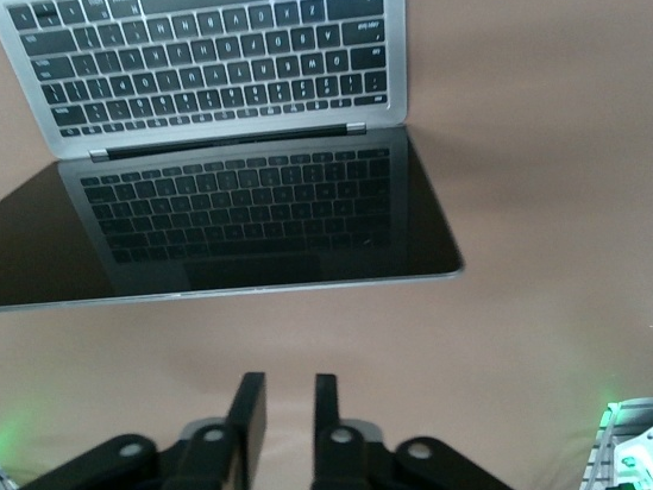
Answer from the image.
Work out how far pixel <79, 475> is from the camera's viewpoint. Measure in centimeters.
10.1
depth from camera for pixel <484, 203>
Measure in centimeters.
41.9
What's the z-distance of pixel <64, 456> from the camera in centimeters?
63.7
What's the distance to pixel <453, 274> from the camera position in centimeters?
21.0
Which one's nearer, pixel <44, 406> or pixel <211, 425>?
pixel <211, 425>
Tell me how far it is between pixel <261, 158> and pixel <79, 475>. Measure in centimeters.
27.8
